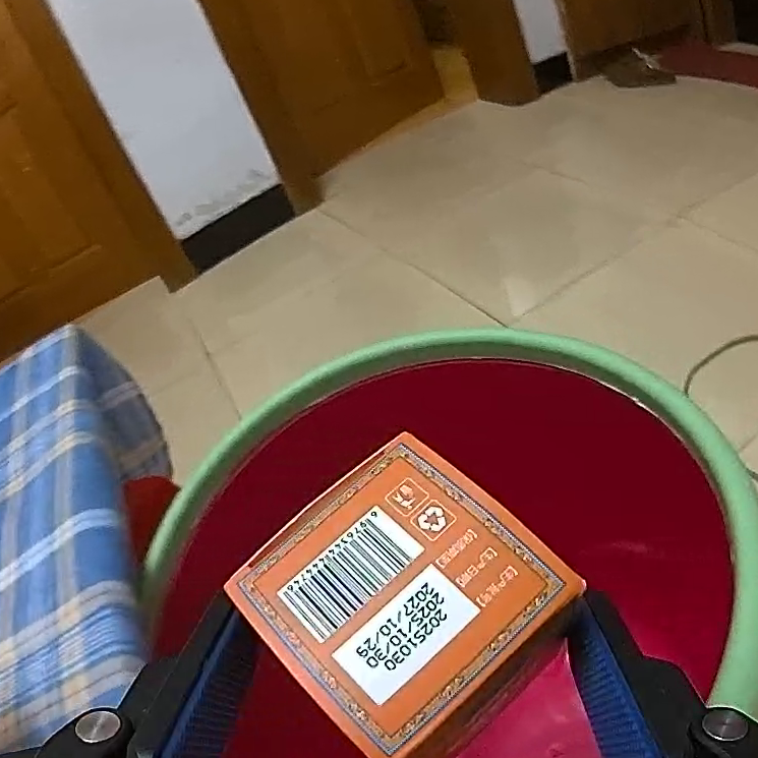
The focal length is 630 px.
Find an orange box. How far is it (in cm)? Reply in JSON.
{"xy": [407, 598], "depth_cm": 9.6}
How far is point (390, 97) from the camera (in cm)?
210.1
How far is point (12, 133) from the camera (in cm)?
144.7
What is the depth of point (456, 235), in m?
1.441
